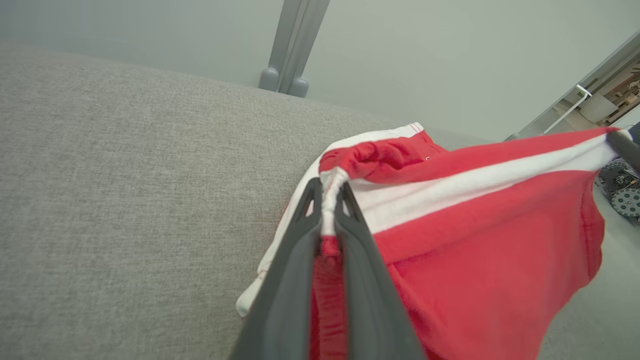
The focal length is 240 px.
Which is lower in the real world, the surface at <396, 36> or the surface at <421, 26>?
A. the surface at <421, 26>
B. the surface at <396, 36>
B

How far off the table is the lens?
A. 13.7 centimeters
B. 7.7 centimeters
A

